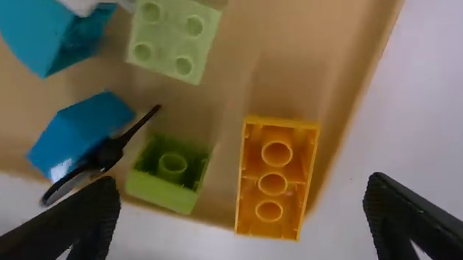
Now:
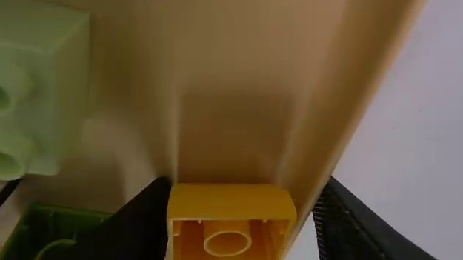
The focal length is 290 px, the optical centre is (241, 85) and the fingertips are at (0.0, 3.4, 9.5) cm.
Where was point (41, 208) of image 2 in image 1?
[160, 135]
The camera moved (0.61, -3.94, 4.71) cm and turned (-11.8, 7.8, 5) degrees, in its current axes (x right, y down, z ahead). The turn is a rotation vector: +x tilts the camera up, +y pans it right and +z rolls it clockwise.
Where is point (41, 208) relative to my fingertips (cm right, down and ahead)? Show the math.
Match in image 1: (160, 135)
Lens distortion: small
Without the rotation = (160, 135) rotated by (11.8, -7.8, -5) degrees = (119, 85)
Disparity in y = 85 - 208 = -123 px
Pixels from centre = 85 - 85 = 0 px
Depth = (focal length × move down - pixels from centre × move ahead) / disparity = (290 × (-3.94) - 0 × 4.71) / (-123) = (-1142.6 - 0) / (-123) = -1142.6 / (-123) = 9.3 cm
Right of the camera = (x - centre x) × depth / focal length = (41 - 241) × 9.3 / 290 = -6.4 cm
Down from the camera = (y - centre y) × depth / focal length = (208 - 85) × 9.3 / 290 = 3.9 cm
Offset = (right, down, depth) - fingertips = (-6.4, 3.9, 9.3) - (0.0, 3.4, 9.5) = (-6.4, 0.5, -0.2) cm
If I closed now, would that point be between the fingertips? no
